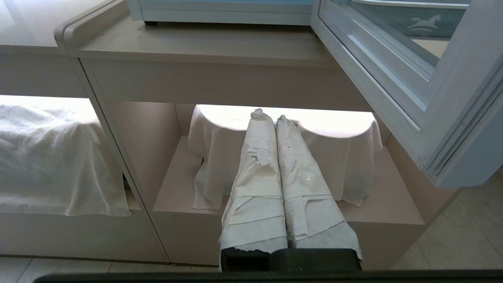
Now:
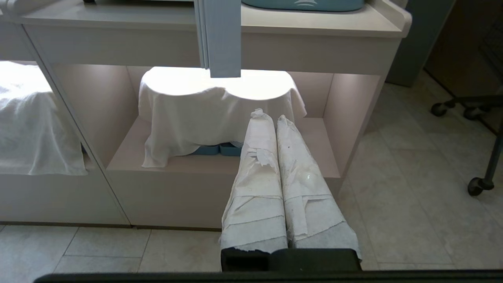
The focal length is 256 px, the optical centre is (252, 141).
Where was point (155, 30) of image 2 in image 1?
[245, 65]
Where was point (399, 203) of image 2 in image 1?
[464, 238]
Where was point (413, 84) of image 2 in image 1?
hidden
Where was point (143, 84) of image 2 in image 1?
[197, 114]
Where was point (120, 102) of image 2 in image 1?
[165, 130]
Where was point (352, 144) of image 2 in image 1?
[452, 191]
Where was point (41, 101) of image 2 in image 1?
[82, 133]
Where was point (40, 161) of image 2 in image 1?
[78, 200]
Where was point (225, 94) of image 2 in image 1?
[298, 129]
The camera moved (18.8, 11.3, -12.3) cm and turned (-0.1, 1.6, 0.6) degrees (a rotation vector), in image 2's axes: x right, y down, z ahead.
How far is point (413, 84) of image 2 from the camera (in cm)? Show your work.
In image 1: hidden, so can't triangulate
Depth ≈ 211.0 cm
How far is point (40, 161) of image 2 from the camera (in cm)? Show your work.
In image 1: (78, 200)
Lens distortion: small
Without the rotation = (78, 200) rotated by (0.1, -1.6, -0.6) degrees = (68, 203)
Disparity in y = 203 - 161 = 42 px
Pixels from centre = 203 - 141 = 62 px
Depth = (focal length * move down - pixels from centre * move ahead) / disparity = (256 * 11.3 - 62 * (-12.3)) / 42 = (2892.8 - (-762.6)) / 42 = 3655.4 / 42 = 87.0 cm
